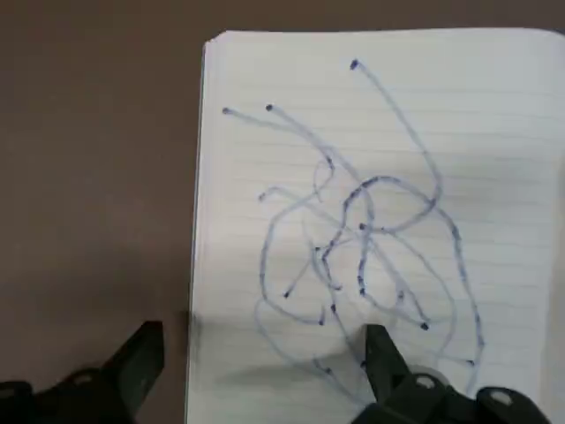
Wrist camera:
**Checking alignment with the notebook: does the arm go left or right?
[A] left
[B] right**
B

